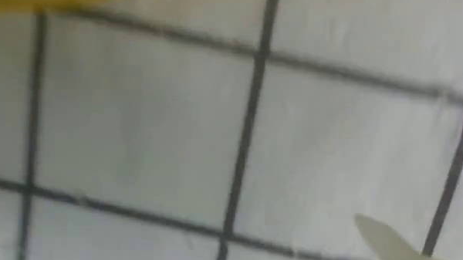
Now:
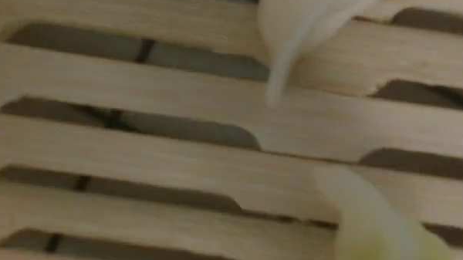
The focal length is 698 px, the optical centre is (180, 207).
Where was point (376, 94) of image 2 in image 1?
out of view
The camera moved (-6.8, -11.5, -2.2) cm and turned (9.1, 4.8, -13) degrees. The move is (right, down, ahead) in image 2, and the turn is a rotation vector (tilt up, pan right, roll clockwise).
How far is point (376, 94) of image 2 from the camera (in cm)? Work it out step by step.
Same point in image 1: out of view, so can't triangulate
Depth by eye ≈ 14.5 cm
